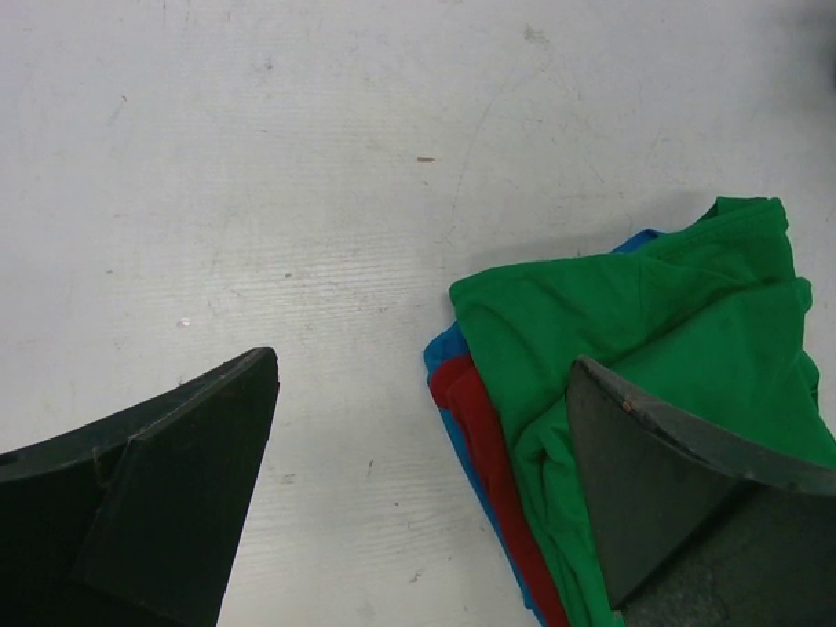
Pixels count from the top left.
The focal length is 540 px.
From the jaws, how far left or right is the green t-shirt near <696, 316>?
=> 0.151 m to the right.
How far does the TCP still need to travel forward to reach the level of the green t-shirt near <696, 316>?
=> 0.110 m.
